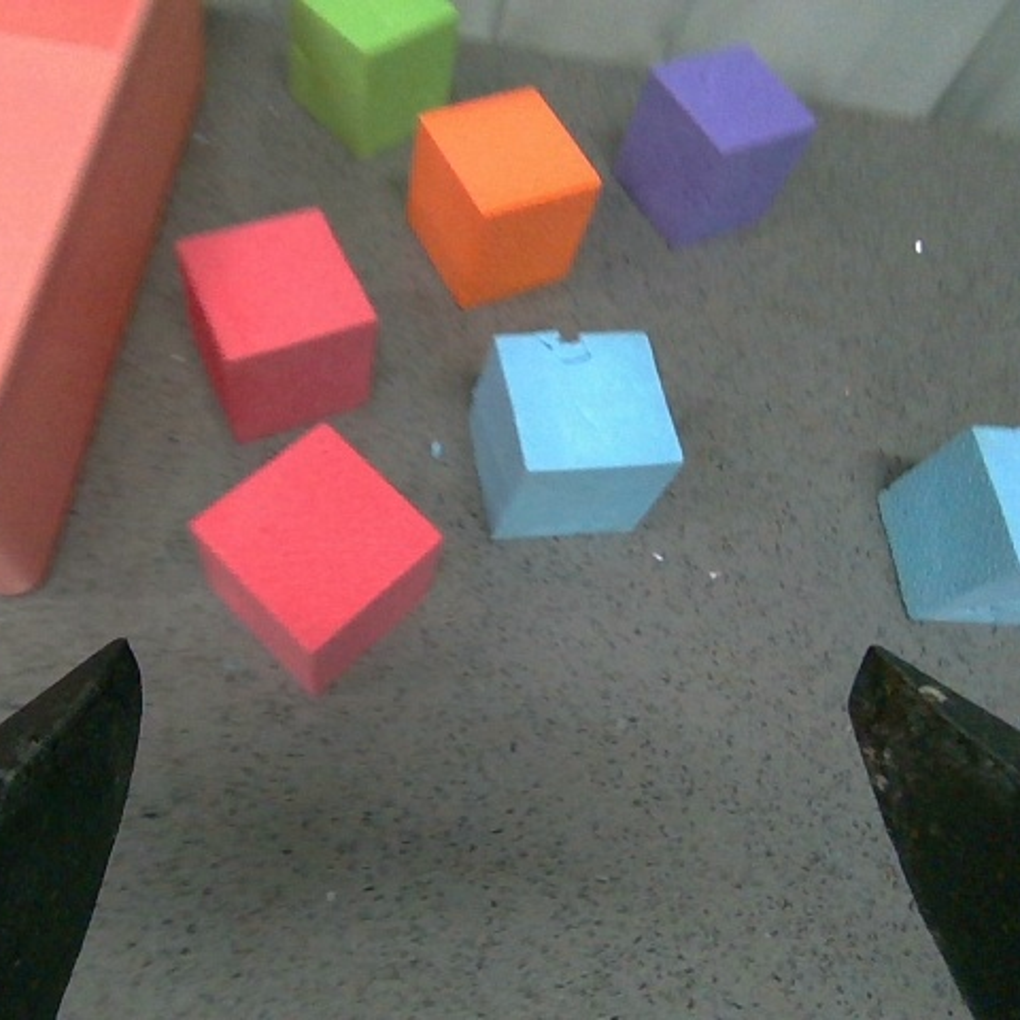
Measure the width of the block seen at (502, 179) from the image. Use millimeters. Reply in plain English. The block seen at (502, 179) measures 89 millimetres across.
